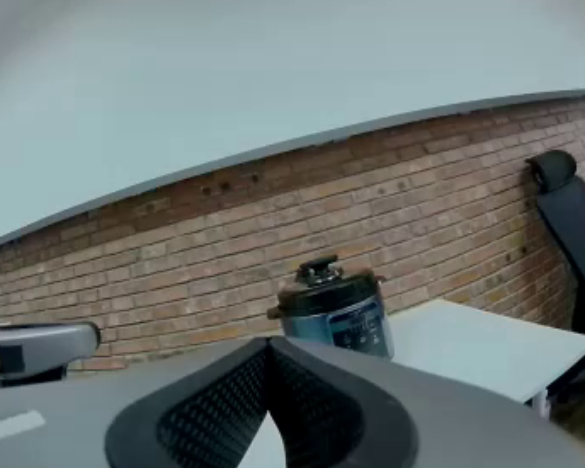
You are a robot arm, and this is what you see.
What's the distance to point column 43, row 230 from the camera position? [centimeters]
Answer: 92.1 centimeters.
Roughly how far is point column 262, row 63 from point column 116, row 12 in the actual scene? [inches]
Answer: 33.8 inches.
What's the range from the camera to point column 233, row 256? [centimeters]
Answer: 92.0 centimeters.
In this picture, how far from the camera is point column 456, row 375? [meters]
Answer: 0.437 meters.
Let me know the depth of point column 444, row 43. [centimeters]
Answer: 86.3 centimeters.
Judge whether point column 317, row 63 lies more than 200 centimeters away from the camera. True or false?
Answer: False.
